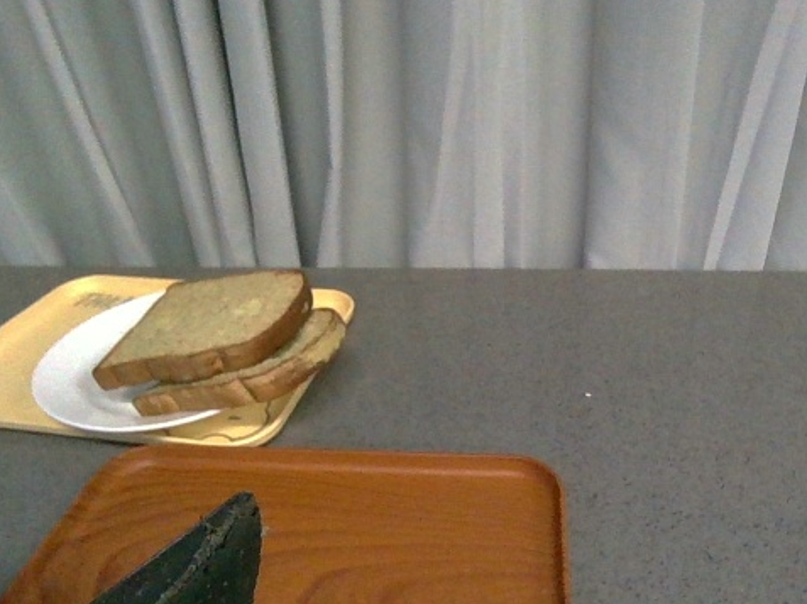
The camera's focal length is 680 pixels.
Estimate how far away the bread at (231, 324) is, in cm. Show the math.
True span ≈ 13.0 cm
Opposite edges: (119, 342), (305, 313)
Span in the image = √((305 − 119)² + (342 − 313)²) = 188 px
Distance from the camera = focal length × true span / span in the image = 680 × 13.0 / 188 = 47.0 cm
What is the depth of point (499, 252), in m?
0.692
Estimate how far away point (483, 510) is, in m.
0.418
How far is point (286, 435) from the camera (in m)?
0.483
